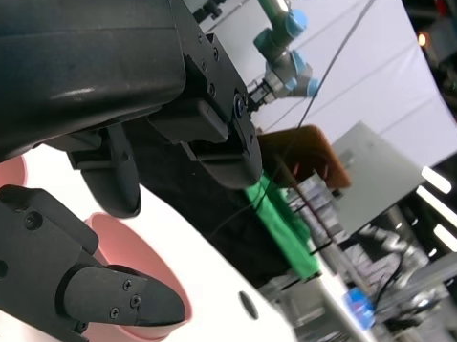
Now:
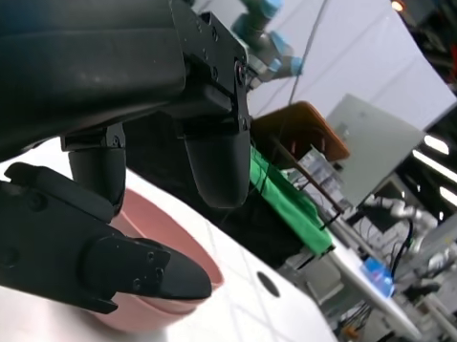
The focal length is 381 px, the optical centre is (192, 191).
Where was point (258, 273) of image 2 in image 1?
[240, 293]
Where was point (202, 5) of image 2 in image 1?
[229, 11]
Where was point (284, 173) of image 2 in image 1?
[283, 191]
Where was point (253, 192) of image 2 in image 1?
[249, 208]
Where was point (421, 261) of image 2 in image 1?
[405, 296]
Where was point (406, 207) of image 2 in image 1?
[399, 242]
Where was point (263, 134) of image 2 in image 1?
[268, 151]
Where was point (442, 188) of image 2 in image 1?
[438, 226]
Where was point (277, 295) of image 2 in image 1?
[255, 317]
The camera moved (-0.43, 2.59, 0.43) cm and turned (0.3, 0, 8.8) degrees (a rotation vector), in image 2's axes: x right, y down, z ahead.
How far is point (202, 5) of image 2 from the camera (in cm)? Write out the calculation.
In image 1: (229, 11)
Lens distortion: small
Corrected for the turn = (229, 11) rotated by (-0.3, 0, -8.8) degrees = (201, 10)
Shift in y = 10 - 5 = 5 px, too small to triangulate
Estimated depth ≈ 181.9 cm
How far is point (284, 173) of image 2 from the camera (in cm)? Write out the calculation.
In image 1: (283, 191)
Lens distortion: small
Corrected for the turn = (283, 191) rotated by (-0.3, 0, -8.8) degrees = (282, 179)
Shift in y = 179 - 173 = 6 px, too small to triangulate
Estimated depth ≈ 122.6 cm
